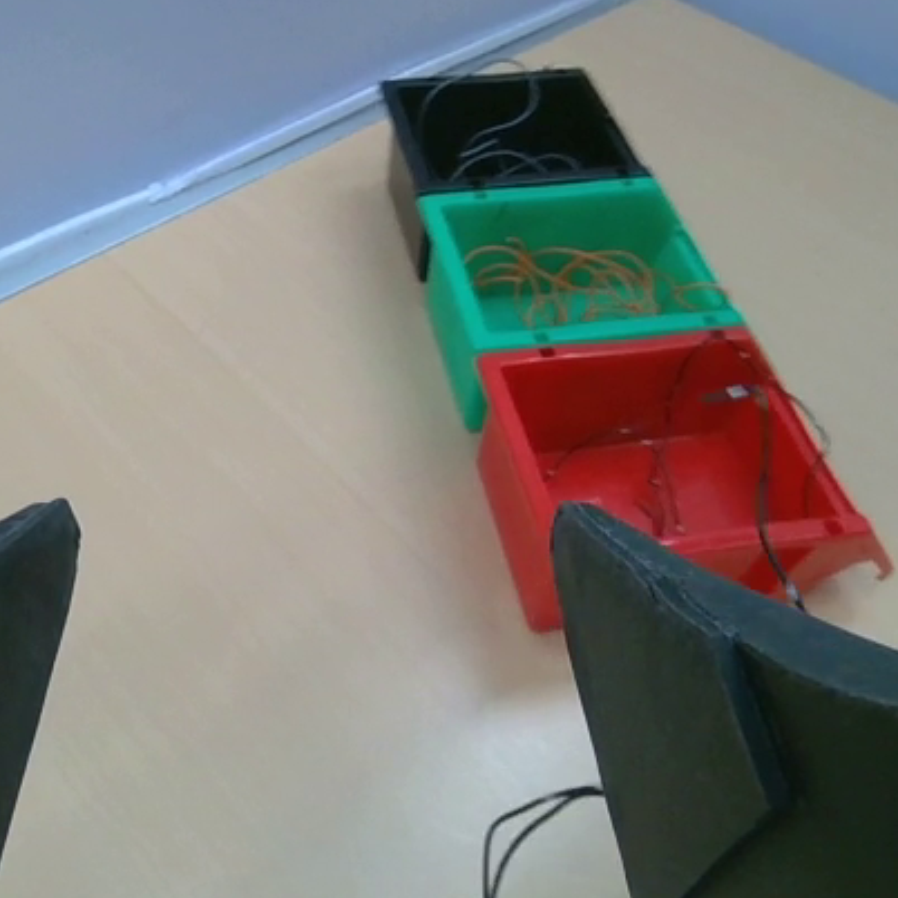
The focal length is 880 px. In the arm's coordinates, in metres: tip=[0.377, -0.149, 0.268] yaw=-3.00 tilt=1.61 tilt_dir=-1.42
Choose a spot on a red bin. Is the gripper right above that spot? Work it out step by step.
Red bin: pixel (677, 479)
Where the gripper would land: (323, 892)
Gap right in the picture ≈ 0.186 m
Gap up in the picture ≈ 0.199 m
Picture right, in the arm's axes = (cos(yaw), sin(yaw)) = (cos(-3.00), sin(-3.00)) = (-0.990, -0.141)
Picture up, in the arm's axes = (-sin(yaw), cos(yaw)) = (0.141, -0.990)
Move = gap right * picture right + gap up * picture up = 0.186 * (-0.990, -0.141) + 0.199 * (0.141, -0.990) = (-0.156, -0.223) m
Target = tip + move = (0.377, -0.149) + (-0.156, -0.223) = (0.221, -0.372) m
Distance to move = sqrt((-0.156)^2 + (-0.223)^2) = 0.272 m
Lined up (within 0.02 m)? 0.272 >= 0.02, so no
